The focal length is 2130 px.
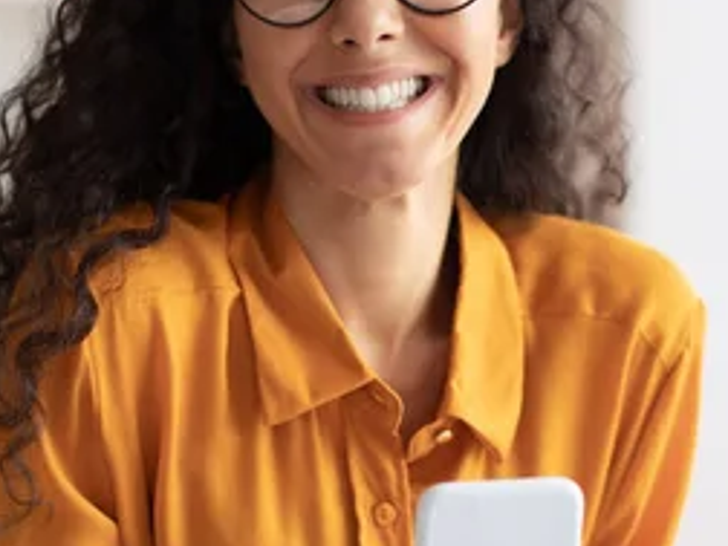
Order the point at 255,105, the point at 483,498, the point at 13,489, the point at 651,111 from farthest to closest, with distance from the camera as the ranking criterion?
the point at 651,111 > the point at 255,105 > the point at 13,489 > the point at 483,498

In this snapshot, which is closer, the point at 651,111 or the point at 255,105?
the point at 255,105

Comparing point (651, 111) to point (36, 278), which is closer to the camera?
point (36, 278)

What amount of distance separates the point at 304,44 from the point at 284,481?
0.30 m

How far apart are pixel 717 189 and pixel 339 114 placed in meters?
1.91

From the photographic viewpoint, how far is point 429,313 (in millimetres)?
1567

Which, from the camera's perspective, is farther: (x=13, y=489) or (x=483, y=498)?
(x=13, y=489)

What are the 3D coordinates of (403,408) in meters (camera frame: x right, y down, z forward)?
(0.03, 0.09, 1.47)

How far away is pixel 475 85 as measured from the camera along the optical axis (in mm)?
1480

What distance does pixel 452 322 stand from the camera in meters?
1.54

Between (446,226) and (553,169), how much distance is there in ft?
0.47

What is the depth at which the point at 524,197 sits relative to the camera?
1.69 metres

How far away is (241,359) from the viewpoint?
1.48m

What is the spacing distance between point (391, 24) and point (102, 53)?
269mm

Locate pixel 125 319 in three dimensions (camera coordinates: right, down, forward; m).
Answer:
(-0.16, 0.03, 1.44)

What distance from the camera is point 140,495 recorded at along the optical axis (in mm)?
1430

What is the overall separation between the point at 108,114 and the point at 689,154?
1843 millimetres

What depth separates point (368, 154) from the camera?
1.45 m

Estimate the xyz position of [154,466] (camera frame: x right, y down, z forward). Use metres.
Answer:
(-0.14, 0.13, 1.44)

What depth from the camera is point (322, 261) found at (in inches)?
60.9

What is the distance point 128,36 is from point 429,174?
0.83ft

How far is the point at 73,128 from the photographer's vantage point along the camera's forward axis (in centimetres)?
158

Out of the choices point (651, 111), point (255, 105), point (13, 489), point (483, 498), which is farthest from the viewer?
point (651, 111)
